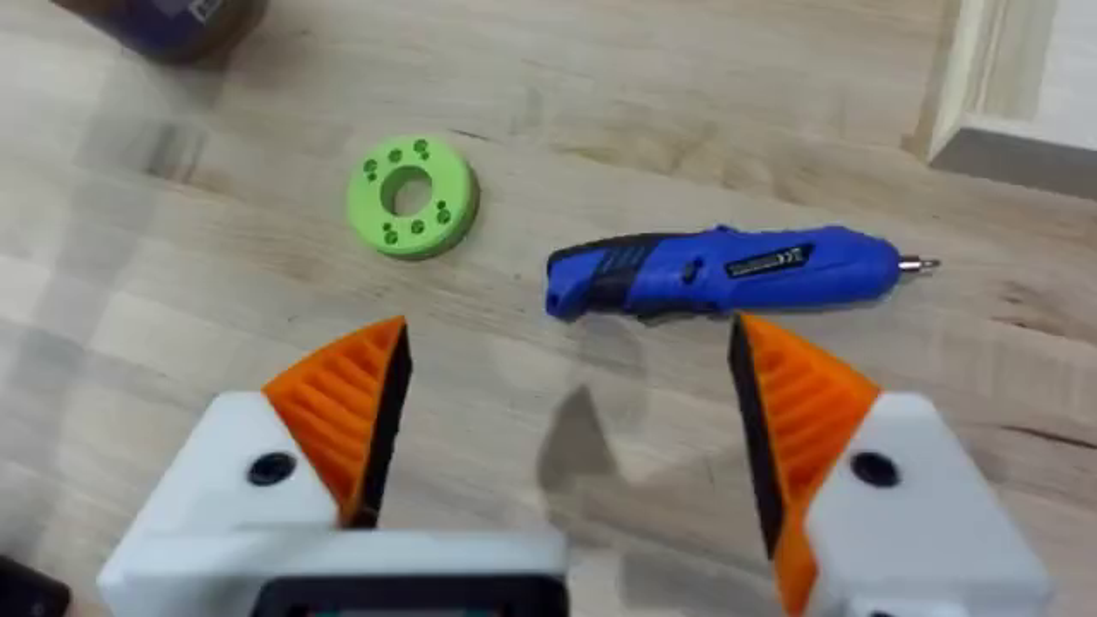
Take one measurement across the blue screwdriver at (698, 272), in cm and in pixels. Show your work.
Physical span ≈ 21.6 cm
Endpoints: (549, 283), (916, 256)
Apparent span = √((916 − 549)² + (283 − 256)²) = 368 px
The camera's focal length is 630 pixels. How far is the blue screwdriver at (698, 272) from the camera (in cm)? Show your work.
Distance from the camera = focal length × physical span ÷ apparent span = 630 × 21.6 ÷ 368 = 37.0 cm
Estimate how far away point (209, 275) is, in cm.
46.3
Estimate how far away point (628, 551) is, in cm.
37.0
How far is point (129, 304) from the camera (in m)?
0.468
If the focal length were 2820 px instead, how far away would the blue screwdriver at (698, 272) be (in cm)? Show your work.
Distance from the camera = focal length × physical span ÷ apparent span = 2820 × 21.6 ÷ 368 = 165.5 cm
